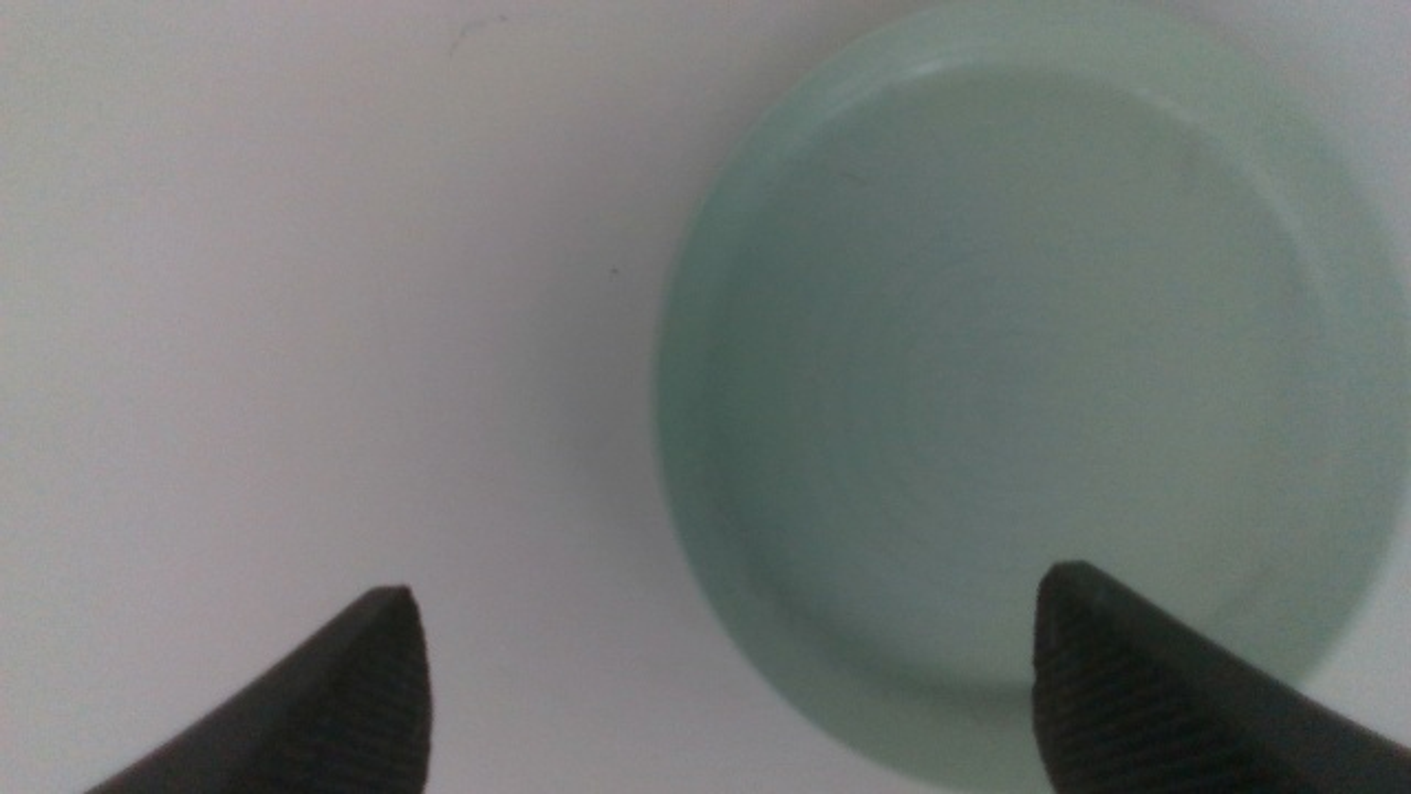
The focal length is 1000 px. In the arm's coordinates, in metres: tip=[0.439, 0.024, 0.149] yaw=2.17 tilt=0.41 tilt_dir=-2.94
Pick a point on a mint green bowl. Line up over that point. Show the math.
Mint green bowl: pixel (1037, 323)
Spot straight below the gripper: (644, 536)
Offset right in the picture ≈ 0.096 m
Offset up in the picture ≈ 0.048 m
Picture right, in the arm's axes = (cos(yaw), sin(yaw)) = (cos(2.17), sin(2.17)) = (-0.564, 0.826)
Picture up, in the arm's axes = (-sin(yaw), cos(yaw)) = (-0.826, -0.564)
Move = offset right × picture right + offset up × picture up = 0.096 × (-0.564, 0.826) + 0.048 × (-0.826, -0.564) = (-0.094, 0.052) m
New position = tip + move = (0.439, 0.024) + (-0.094, 0.052) = (0.345, 0.076) m
Length of the move = √((-0.094)² + 0.052²) = 0.107 m
Already lined up (within 0.02 m)? 0.107 ≥ 0.02, so no
